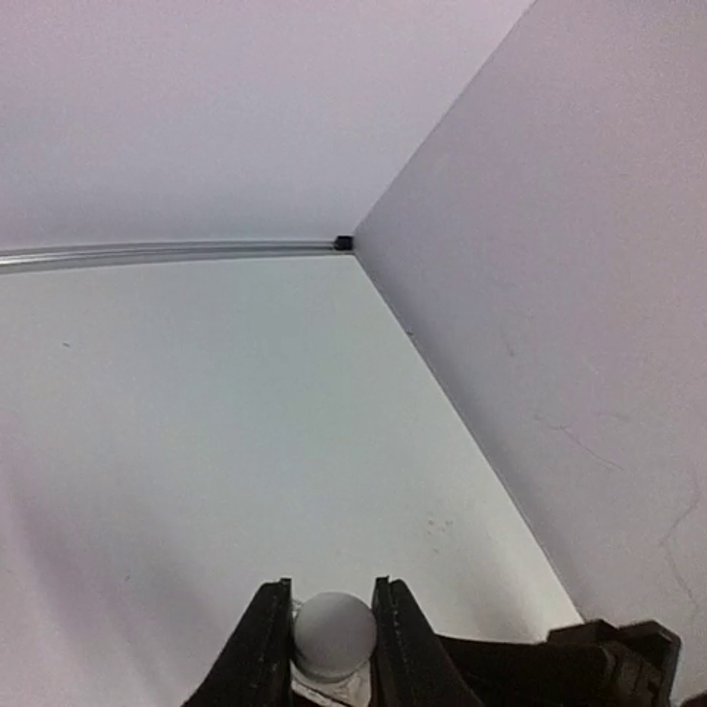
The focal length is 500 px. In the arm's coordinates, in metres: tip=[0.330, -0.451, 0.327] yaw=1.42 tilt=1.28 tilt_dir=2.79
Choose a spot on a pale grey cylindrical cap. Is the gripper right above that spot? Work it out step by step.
Pale grey cylindrical cap: pixel (336, 626)
Spot straight below the gripper: (96, 670)
Offset right in the picture ≈ -0.007 m, ignoring height (the point only appears right of the landing spot because of the viewpoint)
Offset up in the picture ≈ -0.009 m, ignoring height (the point only appears above the landing spot because of the viewpoint)
Picture right, in the arm's axes = (cos(yaw), sin(yaw)) = (cos(1.42), sin(1.42)) = (0.150, 0.989)
Picture up, in the arm's axes = (-sin(yaw), cos(yaw)) = (-0.989, 0.150)
Move = offset right * picture right + offset up * picture up = -0.007 * (0.150, 0.989) + (-0.009) * (-0.989, 0.150) = (0.008, -0.008) m
Target = tip + move = (0.330, -0.451) + (0.008, -0.008) = (0.338, -0.459) m
Length of the move = sqrt(0.008^2 + (-0.008)^2) = 0.011 m
Lined up (within 0.02 m)? 0.011 < 0.02, so yes
